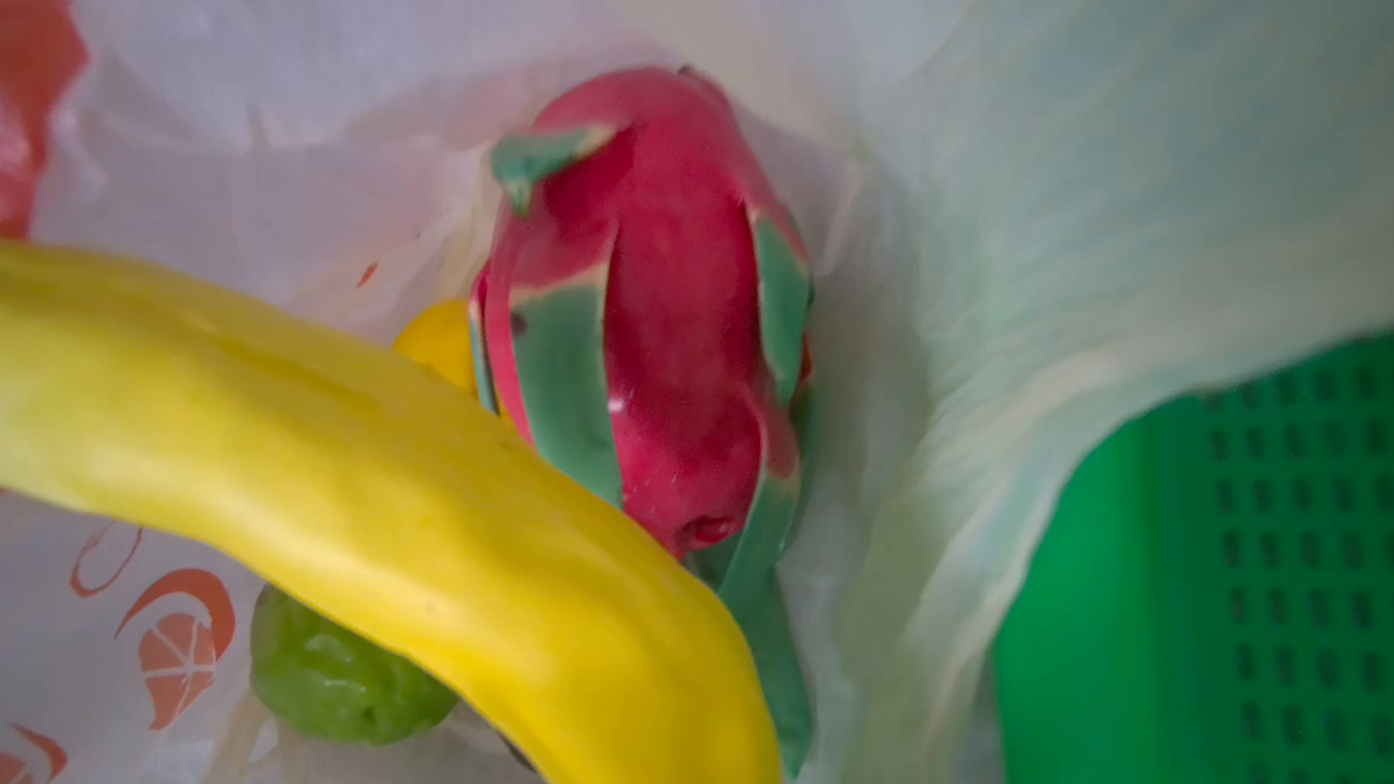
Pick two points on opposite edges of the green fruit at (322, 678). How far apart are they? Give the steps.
True size ≈ 6.1 cm
Endpoints: (251, 639), (421, 732)
Size in the image = √((421 - 251)² + (732 - 639)²) = 194 px
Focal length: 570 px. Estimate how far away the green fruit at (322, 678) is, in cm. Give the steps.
Distance from the camera = focal length × true size / size in the image = 570 × 6.1 / 194 = 17.9 cm
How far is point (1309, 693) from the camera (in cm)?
12.3
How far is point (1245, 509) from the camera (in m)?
0.13
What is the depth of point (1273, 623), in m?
0.13
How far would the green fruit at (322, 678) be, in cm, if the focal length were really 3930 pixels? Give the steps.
Distance from the camera = focal length × true size / size in the image = 3930 × 6.1 / 194 = 123.6 cm
